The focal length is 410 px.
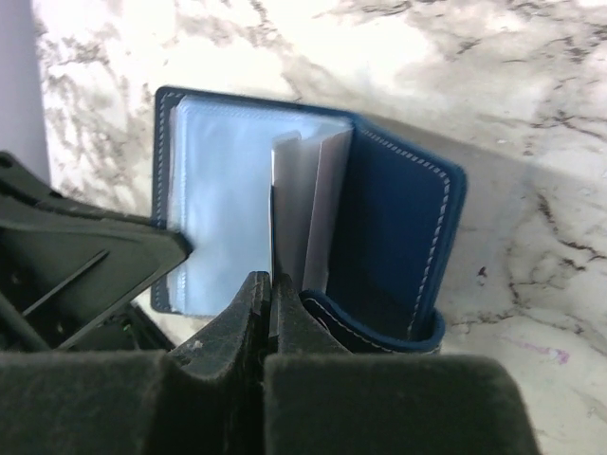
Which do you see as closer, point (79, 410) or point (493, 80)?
point (79, 410)

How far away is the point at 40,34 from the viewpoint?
0.43 m

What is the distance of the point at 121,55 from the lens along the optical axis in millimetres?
319

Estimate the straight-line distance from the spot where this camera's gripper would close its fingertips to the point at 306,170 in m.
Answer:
0.04

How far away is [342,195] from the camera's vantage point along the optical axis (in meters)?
0.16

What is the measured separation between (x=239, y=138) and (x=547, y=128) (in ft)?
0.35

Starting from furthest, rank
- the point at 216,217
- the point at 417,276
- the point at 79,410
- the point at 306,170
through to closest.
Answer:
1. the point at 216,217
2. the point at 306,170
3. the point at 417,276
4. the point at 79,410

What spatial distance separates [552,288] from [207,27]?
0.22m

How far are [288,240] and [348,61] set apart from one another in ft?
0.29

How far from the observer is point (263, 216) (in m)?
0.17

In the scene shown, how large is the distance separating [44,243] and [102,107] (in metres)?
0.23

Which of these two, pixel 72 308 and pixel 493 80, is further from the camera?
pixel 72 308

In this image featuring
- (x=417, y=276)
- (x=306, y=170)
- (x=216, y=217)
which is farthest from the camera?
(x=216, y=217)

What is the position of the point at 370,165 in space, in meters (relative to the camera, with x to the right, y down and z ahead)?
(0.023, -0.022, 0.145)

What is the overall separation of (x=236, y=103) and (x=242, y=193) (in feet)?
0.11

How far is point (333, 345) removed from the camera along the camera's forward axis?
8.4 centimetres

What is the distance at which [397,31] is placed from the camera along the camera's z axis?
16.6 centimetres

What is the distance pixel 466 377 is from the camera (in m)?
0.03

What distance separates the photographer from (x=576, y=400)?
0.15 metres

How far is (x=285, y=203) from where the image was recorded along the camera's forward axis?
153 mm

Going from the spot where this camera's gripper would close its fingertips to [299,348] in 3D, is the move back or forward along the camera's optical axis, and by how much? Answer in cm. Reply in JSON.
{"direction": "back", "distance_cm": 6.8}

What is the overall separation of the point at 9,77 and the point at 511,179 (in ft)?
1.85

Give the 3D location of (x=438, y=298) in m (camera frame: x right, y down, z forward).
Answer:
(0.059, 0.031, 0.181)

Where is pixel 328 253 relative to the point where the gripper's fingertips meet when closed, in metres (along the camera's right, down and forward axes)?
(0.020, -0.010, 0.010)

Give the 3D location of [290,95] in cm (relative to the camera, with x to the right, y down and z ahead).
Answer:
(-0.7, -6.8, 21.1)

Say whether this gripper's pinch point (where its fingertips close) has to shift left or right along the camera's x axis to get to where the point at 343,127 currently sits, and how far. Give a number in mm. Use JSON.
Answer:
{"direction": "right", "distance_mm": 26}

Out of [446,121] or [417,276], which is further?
[446,121]
